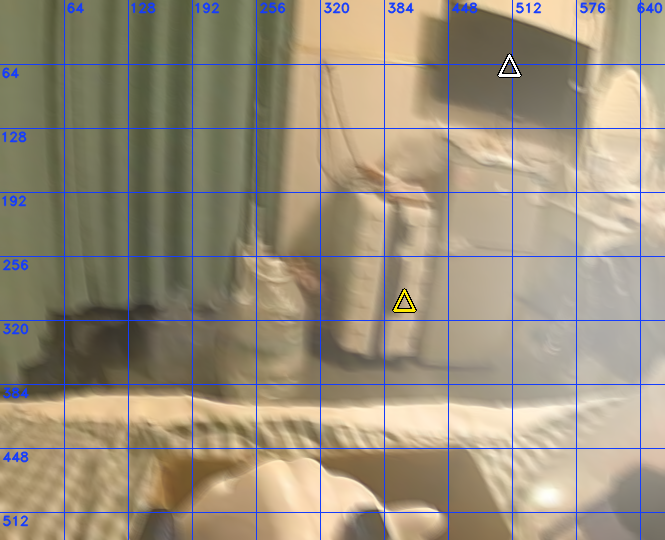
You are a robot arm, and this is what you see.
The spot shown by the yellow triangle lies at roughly 198 cm from the camera.
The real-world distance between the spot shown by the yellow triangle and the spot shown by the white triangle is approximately 112 cm.
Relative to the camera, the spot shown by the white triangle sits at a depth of 215 cm.
